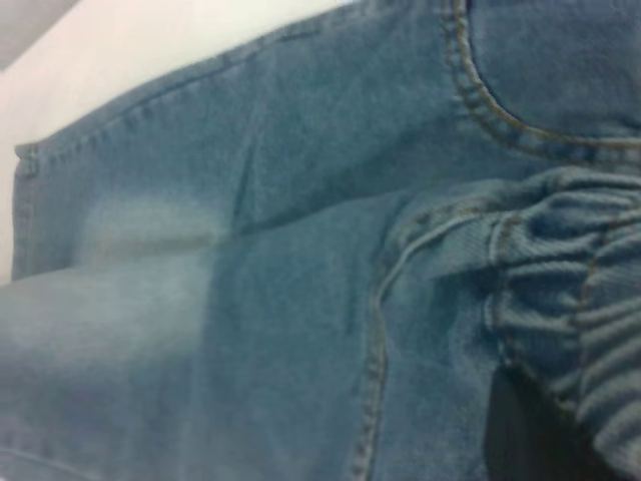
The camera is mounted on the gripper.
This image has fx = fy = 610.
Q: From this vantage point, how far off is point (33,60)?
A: ~55.8 centimeters
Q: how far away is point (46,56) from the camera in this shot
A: ~54.3 centimeters
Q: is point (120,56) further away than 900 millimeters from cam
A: no
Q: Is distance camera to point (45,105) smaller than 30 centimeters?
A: no
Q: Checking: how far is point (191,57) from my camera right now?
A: ~41.0 centimeters
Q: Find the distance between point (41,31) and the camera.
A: ~55.0 centimeters
